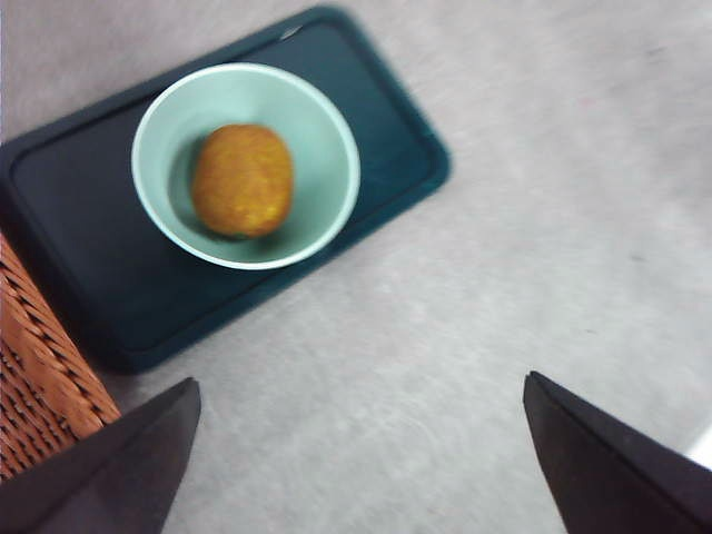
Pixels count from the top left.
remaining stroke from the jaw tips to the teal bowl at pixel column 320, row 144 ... 21.9cm
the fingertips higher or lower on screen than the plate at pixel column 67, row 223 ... lower
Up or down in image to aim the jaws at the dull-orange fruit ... up
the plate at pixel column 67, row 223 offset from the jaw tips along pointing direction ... 18.9cm
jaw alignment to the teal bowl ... 2.8cm to the left and 3.3cm up
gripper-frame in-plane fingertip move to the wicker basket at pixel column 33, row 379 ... 17.8cm to the left and 8.0cm down
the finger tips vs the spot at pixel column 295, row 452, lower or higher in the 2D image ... higher
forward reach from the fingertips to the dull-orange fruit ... 18.4cm
